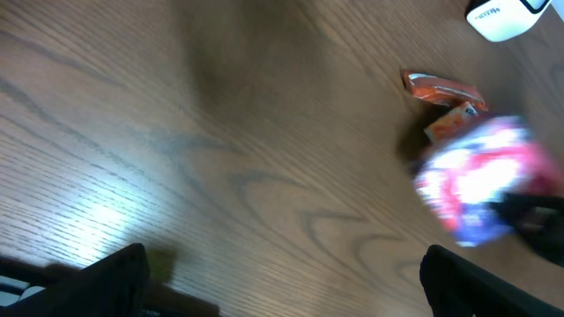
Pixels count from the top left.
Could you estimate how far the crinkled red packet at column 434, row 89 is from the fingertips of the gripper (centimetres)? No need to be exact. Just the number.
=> 41
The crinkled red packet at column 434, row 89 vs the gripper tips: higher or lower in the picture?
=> higher
